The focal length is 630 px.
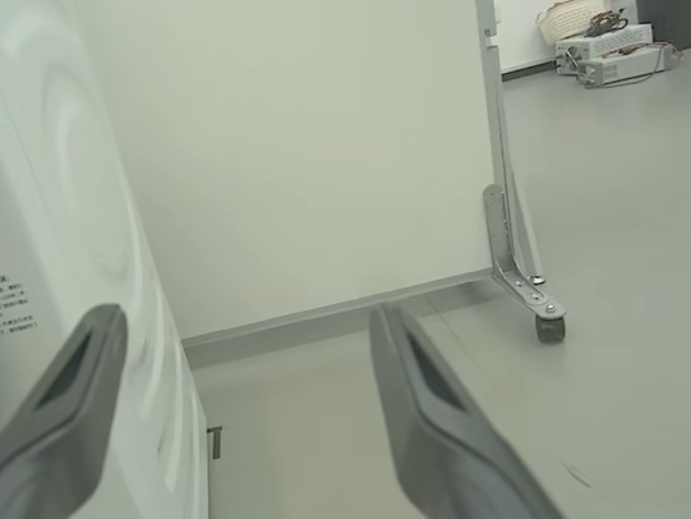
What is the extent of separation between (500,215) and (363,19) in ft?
1.334

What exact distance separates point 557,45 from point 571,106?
2.100 ft

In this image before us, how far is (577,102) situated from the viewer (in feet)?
8.641

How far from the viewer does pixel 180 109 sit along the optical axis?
0.965m

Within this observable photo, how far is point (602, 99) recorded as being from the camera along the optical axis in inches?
103.68

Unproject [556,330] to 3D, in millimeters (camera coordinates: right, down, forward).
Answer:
(328, 115, 1073)

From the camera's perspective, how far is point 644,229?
1.447 m

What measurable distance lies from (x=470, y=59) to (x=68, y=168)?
0.695 meters

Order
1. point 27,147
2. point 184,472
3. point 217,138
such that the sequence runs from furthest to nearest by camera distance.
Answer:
1. point 217,138
2. point 184,472
3. point 27,147

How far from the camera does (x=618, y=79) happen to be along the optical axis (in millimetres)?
2809

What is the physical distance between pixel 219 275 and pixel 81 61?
451 mm

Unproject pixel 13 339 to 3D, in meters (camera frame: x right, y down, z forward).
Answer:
(-0.238, 0.056, 0.420)

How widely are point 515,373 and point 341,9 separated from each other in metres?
0.606

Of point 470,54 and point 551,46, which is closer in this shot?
point 470,54

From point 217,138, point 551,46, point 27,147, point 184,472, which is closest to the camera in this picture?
point 27,147

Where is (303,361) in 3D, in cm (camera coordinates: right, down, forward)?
(-7.6, 18.5, 114.6)

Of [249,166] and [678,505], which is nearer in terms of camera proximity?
[678,505]

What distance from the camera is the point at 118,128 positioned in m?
0.951

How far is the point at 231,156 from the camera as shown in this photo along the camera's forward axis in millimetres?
1010

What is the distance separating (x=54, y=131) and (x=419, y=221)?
0.711 metres

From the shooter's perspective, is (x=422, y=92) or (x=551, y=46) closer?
(x=422, y=92)

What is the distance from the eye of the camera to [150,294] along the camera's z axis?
2.555 feet

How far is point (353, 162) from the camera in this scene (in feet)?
3.481
